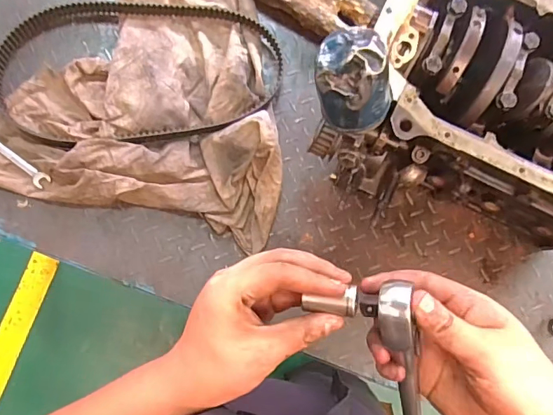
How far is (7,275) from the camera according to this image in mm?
1688

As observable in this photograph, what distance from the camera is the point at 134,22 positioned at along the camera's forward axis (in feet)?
2.525

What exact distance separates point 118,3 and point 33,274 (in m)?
0.930

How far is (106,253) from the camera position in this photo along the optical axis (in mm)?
720

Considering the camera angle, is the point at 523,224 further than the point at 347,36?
Yes

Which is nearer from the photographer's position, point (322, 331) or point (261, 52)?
point (322, 331)

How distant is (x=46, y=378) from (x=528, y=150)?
141.7 cm

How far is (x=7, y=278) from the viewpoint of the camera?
1.696 m

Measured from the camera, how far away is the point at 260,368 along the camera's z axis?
31.8 cm

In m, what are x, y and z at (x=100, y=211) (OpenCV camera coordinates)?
(-0.288, 0.006, 0.729)

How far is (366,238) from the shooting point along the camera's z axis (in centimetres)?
77.7

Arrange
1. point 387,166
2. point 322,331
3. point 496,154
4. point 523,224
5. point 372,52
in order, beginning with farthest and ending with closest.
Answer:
point 523,224
point 387,166
point 496,154
point 372,52
point 322,331

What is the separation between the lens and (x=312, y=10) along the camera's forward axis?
79.4 cm

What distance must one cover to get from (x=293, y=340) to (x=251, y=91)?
0.532m

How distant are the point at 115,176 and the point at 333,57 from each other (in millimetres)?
400

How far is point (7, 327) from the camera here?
132.4 cm

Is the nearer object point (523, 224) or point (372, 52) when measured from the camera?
point (372, 52)

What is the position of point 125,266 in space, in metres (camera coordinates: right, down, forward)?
(-0.242, 0.094, 0.715)

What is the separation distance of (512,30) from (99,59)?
1.981 ft

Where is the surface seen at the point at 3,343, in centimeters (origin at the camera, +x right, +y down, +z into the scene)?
(-83.1, 41.5, 132.1)

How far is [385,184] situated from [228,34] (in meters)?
0.380

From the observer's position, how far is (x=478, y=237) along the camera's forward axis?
0.811m

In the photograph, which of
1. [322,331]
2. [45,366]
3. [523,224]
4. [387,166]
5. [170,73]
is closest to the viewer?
[322,331]
